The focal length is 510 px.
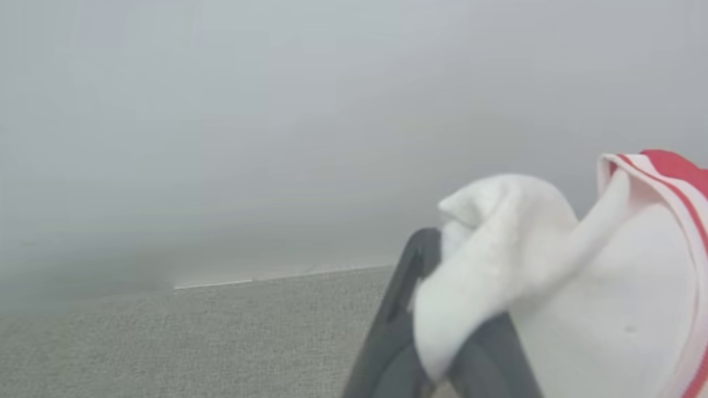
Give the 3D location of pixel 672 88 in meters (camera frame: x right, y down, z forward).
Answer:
(0.291, -0.105, 0.423)

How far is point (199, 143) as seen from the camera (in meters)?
0.501

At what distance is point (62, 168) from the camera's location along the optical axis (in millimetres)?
530

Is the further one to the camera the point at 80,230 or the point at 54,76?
the point at 80,230

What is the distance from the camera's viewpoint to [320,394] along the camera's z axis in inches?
12.37

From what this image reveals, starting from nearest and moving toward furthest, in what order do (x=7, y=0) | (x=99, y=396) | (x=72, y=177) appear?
(x=99, y=396)
(x=7, y=0)
(x=72, y=177)

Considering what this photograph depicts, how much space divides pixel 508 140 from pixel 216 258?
1.121 feet

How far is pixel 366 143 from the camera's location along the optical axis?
19.23 inches

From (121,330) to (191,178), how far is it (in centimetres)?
19.3

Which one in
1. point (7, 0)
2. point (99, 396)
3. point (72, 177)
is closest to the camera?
point (99, 396)

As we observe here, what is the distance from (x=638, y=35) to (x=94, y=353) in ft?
1.531

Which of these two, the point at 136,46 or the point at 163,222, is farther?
the point at 163,222

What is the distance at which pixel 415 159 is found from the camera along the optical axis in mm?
496

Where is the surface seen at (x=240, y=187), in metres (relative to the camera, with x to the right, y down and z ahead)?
(-0.109, -0.012, 0.533)

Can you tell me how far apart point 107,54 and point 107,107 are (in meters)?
0.052

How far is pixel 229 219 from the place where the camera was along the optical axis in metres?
0.564

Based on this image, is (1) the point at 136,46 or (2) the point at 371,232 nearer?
(1) the point at 136,46

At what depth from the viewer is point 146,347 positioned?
35.5 cm

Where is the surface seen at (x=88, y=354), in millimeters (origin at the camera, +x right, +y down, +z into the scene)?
(-164, 98, 354)

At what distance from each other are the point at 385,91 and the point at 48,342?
0.300 metres

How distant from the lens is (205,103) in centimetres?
47.1

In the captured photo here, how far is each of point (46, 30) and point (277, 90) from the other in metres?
0.172

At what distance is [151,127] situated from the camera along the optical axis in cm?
49.2
